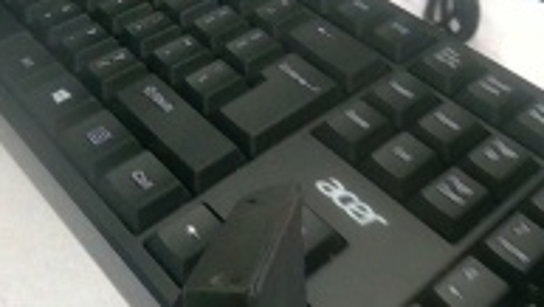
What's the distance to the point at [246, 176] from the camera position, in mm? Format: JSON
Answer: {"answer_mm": 176}
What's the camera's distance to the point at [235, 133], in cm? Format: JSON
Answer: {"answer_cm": 18.6}
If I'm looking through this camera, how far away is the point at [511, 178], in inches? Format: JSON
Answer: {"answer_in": 6.2}
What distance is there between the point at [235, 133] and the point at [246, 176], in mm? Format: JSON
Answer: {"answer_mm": 17}
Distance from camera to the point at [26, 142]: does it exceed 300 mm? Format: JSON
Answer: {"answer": false}
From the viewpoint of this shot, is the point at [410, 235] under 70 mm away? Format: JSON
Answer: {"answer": false}
